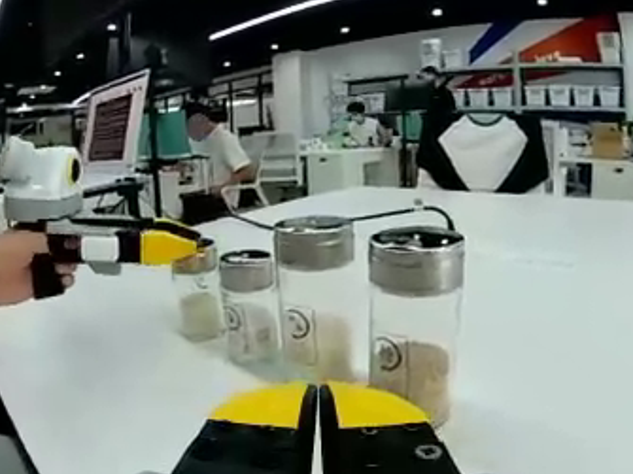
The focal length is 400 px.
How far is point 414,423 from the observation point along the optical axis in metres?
0.084

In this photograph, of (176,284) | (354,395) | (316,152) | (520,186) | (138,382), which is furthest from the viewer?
(316,152)

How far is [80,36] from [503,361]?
108.5 centimetres

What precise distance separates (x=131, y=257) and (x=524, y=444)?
311mm

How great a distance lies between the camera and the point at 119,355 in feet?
1.063

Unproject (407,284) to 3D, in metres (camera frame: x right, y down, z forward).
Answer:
(0.047, 0.025, 0.203)

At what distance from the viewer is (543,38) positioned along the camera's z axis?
4066mm

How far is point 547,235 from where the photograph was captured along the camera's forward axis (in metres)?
0.626

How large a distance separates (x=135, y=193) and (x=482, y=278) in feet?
2.820

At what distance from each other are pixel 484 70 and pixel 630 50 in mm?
2023

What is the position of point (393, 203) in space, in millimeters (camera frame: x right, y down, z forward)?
(200, -87, 1019)

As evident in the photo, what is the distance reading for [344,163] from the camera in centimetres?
355.0

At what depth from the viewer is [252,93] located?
5155 mm

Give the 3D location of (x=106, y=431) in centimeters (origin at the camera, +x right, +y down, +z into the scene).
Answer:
(-14.2, 13.6, 22.2)

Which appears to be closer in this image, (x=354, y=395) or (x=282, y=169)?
(x=354, y=395)

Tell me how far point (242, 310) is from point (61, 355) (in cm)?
19.4

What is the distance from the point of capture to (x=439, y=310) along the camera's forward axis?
0.678 ft

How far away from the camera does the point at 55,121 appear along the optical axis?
14.617ft

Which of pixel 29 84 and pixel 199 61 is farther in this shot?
pixel 29 84

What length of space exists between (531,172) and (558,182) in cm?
144.0

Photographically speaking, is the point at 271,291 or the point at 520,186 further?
the point at 520,186

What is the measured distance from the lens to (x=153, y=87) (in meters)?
1.872

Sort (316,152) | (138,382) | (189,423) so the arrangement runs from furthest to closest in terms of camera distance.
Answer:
(316,152) > (138,382) > (189,423)
